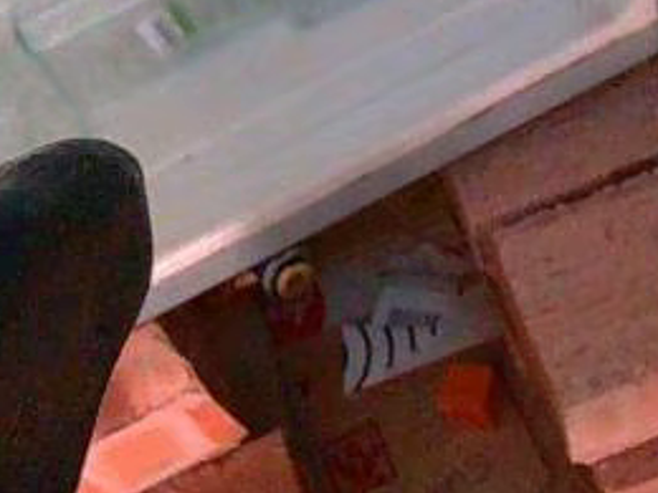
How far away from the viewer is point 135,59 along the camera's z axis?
474 mm

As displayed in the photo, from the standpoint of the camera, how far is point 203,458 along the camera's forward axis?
22.70 inches

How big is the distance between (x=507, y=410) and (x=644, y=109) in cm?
22.0

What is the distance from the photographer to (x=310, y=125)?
1.463 ft

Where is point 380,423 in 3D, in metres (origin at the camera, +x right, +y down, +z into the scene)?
(0.032, 0.103, 0.618)

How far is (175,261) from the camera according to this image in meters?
0.434

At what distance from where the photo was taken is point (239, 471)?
0.570m

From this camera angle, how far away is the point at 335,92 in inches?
17.77

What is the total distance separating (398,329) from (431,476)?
4.19 inches

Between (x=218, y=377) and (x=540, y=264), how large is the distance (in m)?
0.206

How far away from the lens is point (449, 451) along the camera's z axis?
0.595 m

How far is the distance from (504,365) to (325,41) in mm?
244

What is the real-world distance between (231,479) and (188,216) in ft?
0.621

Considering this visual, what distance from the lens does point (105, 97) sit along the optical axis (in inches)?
18.86

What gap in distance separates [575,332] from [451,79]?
0.394 ft

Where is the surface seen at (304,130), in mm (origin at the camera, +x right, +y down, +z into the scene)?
(-10, -51, 445)

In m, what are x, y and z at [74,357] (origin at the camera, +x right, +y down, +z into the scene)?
(-0.021, 0.009, 0.089)

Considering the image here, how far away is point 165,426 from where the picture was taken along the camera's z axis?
540 millimetres
